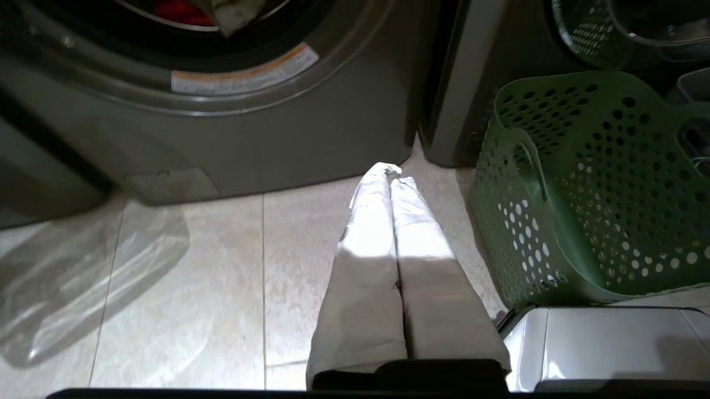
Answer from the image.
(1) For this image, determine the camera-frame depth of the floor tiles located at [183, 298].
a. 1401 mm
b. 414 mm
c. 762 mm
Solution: c.
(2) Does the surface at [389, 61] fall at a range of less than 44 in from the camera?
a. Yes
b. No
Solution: a.
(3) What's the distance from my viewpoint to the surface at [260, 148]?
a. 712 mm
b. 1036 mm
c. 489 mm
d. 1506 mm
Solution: a.
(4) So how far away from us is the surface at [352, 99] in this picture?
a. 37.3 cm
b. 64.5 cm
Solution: b.
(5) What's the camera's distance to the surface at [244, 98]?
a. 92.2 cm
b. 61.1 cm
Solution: b.
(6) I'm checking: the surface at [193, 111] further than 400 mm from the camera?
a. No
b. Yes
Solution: b.
